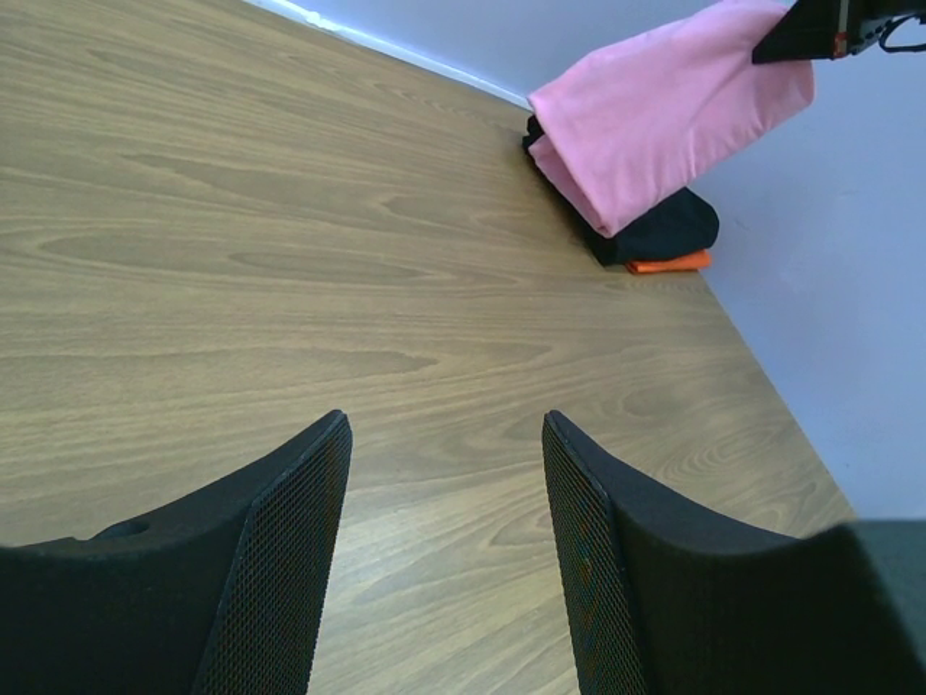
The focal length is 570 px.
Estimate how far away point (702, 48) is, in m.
0.552
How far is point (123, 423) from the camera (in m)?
0.262
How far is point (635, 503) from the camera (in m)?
0.086
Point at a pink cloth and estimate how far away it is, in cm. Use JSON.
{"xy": [660, 104], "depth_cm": 57.6}
